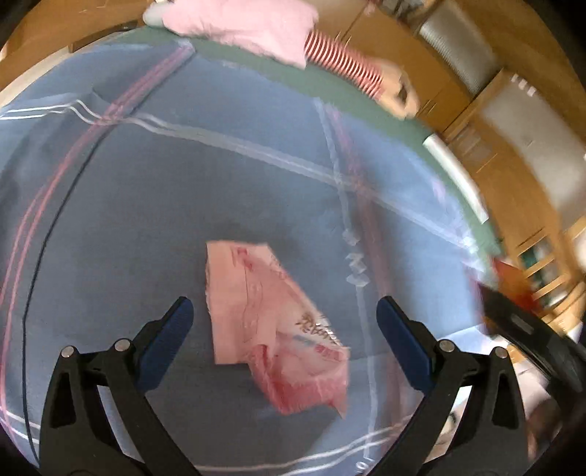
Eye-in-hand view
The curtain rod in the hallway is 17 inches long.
Q: Find the depth of point (133, 185). (Unit: inches) Number only.
A: 6.3
Q: Can you tell how far point (194, 302) is from the camera? (Unit: inches) Number only.
A: 5.6
Q: Figure out whether the blue striped bedspread at pixel (183, 205) or point (246, 138) is nearer the camera.
A: blue striped bedspread at pixel (183, 205)
Q: Between point (220, 336) and the blue striped bedspread at pixel (183, 205), what's the distance? (Unit: inches) Number only.
A: 4.3
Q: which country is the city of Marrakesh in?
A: Marrakesh is in Morocco.
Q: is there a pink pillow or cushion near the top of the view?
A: Yes, there's a pink one at the far end of the bed.
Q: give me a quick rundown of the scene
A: The camera looks across a bed with a blue striped cover, with a crumpled pinkish-purple item lying between two dark gripper fingers. Pink bedding and a red-and-white striped item sit at the far end. The right side is blurry, with wooden furniture visible.
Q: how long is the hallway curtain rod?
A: The hallway curtain rod is 17 inches long.
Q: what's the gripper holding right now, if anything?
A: nothing, the fingers are open
